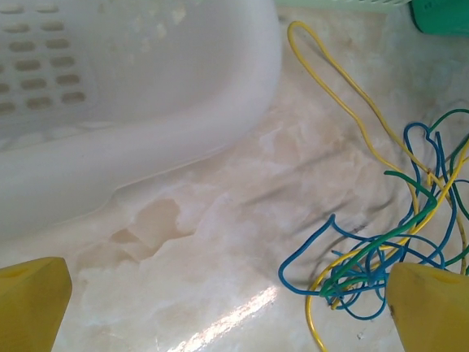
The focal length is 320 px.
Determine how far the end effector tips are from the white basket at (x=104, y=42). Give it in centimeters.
14.0 cm
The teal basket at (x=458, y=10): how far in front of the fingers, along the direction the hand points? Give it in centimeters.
23.8 cm
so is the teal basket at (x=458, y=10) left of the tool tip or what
no
